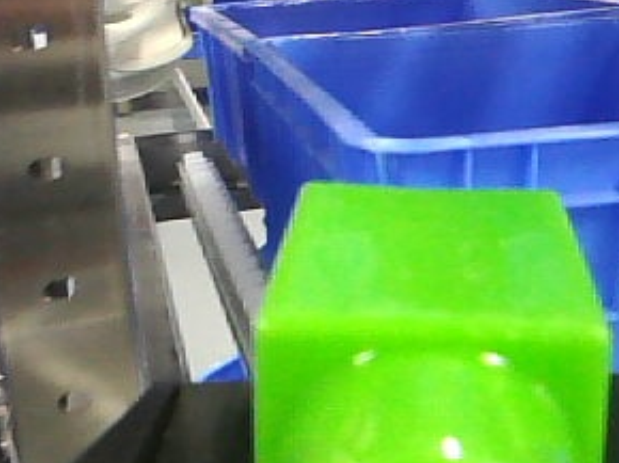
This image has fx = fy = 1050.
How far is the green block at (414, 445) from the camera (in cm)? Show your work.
Actual span ~ 3.0 cm
Endpoints: (253, 442), (605, 449)
Span in pixels = sqrt((605 - 253)**2 + (449 - 442)**2) = 352 px
Depth = focal length * actual span / span in pixels = 1050 * 3.0 / 352 = 8.9 cm
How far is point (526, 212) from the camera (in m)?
0.113
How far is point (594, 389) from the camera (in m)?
0.089
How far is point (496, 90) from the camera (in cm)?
80.2
